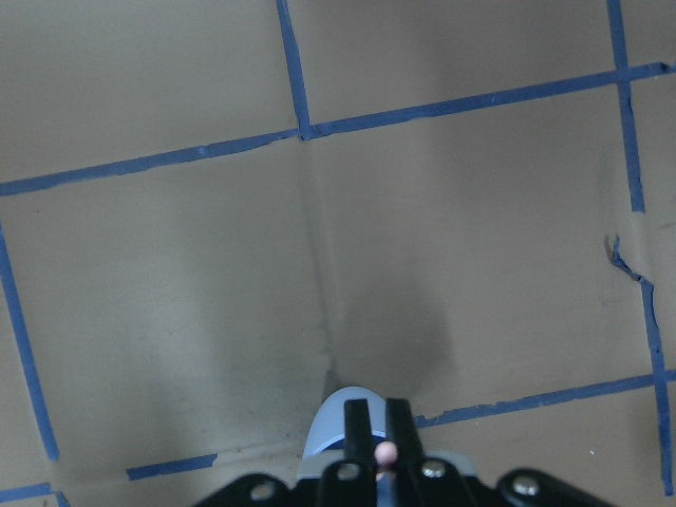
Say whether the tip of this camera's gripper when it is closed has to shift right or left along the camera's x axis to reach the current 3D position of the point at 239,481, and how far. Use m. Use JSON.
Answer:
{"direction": "left", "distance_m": 0.034}

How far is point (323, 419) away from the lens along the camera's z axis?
1.097 ft

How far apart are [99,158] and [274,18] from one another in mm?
167

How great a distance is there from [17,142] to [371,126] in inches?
10.47

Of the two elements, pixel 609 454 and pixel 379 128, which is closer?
pixel 379 128

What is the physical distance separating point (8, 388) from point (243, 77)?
0.30 meters

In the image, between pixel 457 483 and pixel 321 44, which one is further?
pixel 321 44

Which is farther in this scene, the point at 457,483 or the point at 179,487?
the point at 179,487

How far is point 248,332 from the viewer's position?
380mm

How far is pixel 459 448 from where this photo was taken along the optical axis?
1.279 ft

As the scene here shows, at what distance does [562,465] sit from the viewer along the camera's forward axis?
1.287ft

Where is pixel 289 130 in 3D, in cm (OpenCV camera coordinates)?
(-4.1, -9.0, 36.6)

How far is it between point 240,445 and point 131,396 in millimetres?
94

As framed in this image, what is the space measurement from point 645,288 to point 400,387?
20.6 centimetres

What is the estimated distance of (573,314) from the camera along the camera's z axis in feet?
1.25

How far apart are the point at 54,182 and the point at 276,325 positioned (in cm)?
20.0

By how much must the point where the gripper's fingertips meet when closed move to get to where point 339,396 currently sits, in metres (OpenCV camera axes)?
(-0.014, 0.047, 0.199)

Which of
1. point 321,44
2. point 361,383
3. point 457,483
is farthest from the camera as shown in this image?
point 361,383

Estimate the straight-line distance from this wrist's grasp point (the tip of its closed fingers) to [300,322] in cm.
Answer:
22.4

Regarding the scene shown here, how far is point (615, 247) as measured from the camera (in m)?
0.38

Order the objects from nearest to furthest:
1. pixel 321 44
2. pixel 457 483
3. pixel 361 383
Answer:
pixel 457 483 < pixel 321 44 < pixel 361 383

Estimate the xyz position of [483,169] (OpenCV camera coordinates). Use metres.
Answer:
(0.105, -0.061, 0.370)

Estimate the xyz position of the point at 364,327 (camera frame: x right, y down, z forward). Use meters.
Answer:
(0.016, 0.061, 0.380)

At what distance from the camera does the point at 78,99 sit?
363 millimetres

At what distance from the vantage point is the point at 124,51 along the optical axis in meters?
0.36

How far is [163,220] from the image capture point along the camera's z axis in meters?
0.37

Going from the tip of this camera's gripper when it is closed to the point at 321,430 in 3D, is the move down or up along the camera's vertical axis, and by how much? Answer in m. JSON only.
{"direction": "down", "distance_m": 0.057}
